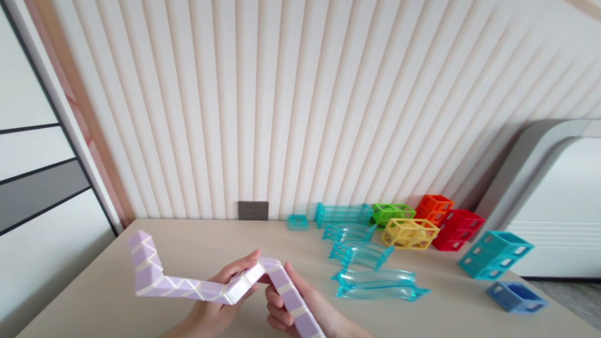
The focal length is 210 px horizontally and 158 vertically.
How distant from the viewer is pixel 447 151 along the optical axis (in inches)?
23.04

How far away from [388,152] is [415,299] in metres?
0.395

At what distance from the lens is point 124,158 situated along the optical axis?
1.479 ft

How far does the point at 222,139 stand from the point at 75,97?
0.326 m

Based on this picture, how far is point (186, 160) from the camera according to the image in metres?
0.481

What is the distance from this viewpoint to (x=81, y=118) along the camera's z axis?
1.250ft

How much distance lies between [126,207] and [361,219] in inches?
28.07

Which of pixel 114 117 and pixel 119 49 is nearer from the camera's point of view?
pixel 119 49

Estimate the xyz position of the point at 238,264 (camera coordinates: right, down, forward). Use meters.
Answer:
(-0.088, 0.181, 0.280)

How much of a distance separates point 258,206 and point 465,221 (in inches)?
19.42

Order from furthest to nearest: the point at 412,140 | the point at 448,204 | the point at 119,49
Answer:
the point at 448,204 > the point at 412,140 > the point at 119,49

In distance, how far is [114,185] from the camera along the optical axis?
48.7 centimetres

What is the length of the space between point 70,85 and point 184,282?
0.536m

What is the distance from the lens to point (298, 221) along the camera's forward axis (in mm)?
609

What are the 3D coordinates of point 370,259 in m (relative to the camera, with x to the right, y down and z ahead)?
(0.146, 0.259, 0.482)

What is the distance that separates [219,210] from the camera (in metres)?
0.583

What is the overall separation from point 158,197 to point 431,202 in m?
0.762

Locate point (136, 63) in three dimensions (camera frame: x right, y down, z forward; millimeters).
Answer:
(-310, -267, 346)

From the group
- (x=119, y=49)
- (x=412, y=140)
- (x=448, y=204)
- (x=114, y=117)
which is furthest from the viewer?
(x=448, y=204)

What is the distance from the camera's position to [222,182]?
1.742ft

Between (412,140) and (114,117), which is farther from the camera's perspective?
(412,140)

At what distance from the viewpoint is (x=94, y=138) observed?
0.408 m
